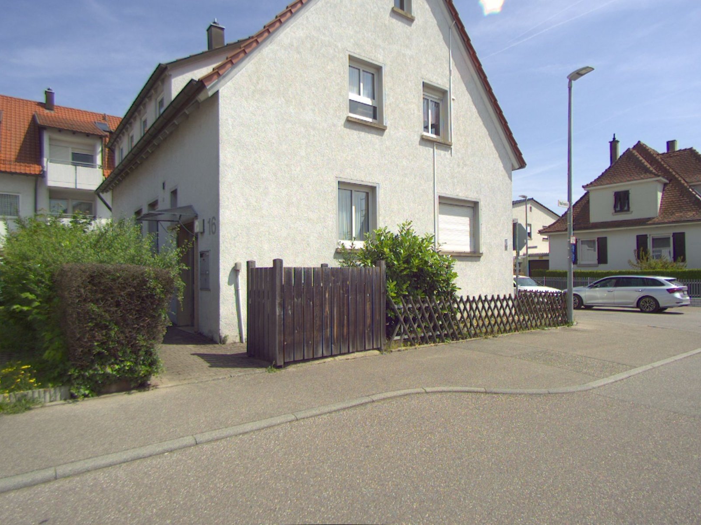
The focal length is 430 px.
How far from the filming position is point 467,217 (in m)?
12.1

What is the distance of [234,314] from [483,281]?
7419 mm

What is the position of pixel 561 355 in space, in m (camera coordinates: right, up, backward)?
(3.41, -1.45, -7.09)

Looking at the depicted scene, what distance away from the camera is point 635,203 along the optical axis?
1072 inches

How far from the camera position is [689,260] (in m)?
25.1

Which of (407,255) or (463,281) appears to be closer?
(407,255)

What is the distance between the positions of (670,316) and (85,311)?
16163 millimetres

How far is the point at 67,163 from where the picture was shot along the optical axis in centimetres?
2159

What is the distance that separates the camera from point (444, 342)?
809 centimetres

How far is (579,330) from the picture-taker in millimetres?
10020

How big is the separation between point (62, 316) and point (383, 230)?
673 cm

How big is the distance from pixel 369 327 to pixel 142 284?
367 centimetres

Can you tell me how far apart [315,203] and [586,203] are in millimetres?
26316

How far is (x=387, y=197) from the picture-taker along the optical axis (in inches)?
392

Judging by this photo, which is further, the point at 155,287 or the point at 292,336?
the point at 292,336

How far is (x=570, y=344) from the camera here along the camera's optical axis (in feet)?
26.8

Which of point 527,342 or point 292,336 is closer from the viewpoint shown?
point 292,336

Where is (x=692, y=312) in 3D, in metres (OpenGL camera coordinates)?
(12.04, -1.70, -15.56)

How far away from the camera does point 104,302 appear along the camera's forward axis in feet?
15.2

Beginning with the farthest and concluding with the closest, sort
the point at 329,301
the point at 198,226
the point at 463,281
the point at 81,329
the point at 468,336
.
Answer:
the point at 463,281 → the point at 468,336 → the point at 198,226 → the point at 329,301 → the point at 81,329

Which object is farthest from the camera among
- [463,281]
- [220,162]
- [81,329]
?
[463,281]

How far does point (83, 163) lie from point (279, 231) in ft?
81.2

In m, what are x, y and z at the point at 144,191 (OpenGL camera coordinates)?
(-5.63, 1.86, -11.62)
